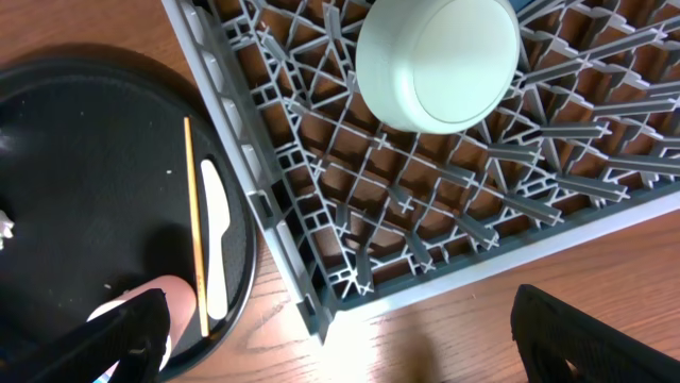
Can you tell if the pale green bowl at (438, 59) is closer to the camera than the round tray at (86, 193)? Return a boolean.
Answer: true
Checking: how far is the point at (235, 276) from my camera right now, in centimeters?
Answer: 37.6 cm
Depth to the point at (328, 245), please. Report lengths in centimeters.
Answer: 36.4 cm
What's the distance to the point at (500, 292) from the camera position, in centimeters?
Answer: 37.5 cm
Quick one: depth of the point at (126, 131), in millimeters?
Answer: 355 mm
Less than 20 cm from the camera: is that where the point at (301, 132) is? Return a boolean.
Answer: false
